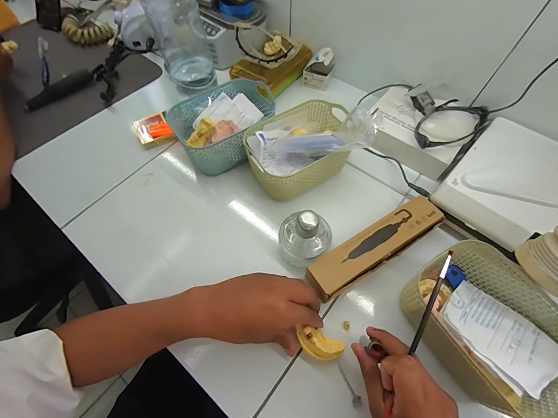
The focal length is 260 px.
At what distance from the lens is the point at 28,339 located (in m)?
0.301

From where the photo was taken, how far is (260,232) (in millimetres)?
415

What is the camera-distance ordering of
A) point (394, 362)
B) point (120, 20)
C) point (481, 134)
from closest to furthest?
1. point (394, 362)
2. point (481, 134)
3. point (120, 20)

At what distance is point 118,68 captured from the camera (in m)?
0.611

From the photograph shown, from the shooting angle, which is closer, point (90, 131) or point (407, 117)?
point (407, 117)

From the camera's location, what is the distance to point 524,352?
0.910 feet

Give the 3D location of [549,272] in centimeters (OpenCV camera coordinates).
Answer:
(26.0, 6.1, 25.2)

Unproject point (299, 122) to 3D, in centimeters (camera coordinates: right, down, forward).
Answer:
(3.6, -15.5, 46.7)

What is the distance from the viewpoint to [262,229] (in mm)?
417

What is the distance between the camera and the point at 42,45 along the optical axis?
658 millimetres

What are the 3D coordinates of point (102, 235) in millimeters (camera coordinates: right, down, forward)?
(-284, 43, 422)

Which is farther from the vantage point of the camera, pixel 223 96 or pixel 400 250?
pixel 223 96

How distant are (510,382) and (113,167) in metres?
0.660

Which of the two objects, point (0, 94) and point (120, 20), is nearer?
point (0, 94)

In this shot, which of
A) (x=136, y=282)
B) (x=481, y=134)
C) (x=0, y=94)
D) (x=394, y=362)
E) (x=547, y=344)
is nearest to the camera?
(x=394, y=362)

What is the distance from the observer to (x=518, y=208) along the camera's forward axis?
0.351 m

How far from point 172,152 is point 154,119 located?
82mm

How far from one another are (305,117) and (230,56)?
0.284 metres

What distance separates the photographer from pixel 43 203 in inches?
17.32

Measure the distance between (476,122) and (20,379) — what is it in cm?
69.7

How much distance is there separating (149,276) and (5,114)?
1.586ft

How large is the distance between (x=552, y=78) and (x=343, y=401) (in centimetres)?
52.7

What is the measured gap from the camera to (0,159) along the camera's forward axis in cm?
46.9
